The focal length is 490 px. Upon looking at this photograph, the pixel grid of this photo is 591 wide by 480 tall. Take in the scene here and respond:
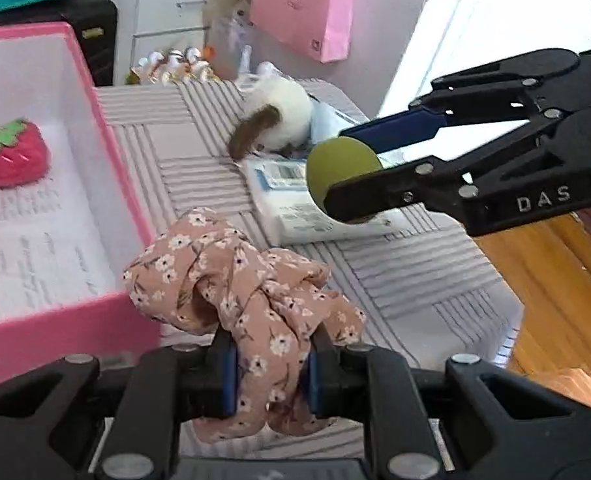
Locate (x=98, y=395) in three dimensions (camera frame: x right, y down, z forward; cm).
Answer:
(-4.0, 3.2, 9.1)

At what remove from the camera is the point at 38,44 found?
350 mm

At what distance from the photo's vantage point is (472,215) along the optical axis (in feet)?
0.553

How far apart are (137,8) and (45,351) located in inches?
48.26

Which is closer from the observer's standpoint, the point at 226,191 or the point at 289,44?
the point at 226,191

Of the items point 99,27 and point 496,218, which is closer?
point 496,218

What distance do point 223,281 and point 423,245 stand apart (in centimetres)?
35.1

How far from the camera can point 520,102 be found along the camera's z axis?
218 millimetres

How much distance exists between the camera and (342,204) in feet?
0.691

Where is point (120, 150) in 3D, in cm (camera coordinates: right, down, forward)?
(-16.3, -8.3, 42.9)

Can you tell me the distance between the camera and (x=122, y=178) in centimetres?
26.4

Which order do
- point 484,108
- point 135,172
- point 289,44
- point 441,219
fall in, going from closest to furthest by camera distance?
point 484,108
point 135,172
point 441,219
point 289,44

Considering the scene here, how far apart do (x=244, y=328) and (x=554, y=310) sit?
160.8cm

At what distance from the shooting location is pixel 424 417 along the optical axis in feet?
0.260

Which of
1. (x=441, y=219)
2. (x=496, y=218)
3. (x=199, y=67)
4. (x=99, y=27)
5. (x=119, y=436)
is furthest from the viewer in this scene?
(x=199, y=67)

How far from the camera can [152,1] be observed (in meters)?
1.184

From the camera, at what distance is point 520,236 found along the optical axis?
5.424 ft

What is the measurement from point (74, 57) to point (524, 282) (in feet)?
4.998

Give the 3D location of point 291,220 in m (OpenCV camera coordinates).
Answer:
(-0.003, -0.016, 0.404)

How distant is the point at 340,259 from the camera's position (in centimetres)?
41.8

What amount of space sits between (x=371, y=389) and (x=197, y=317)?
6.7 cm

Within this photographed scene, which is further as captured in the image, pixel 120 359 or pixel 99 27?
pixel 99 27

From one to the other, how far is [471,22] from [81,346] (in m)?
1.050
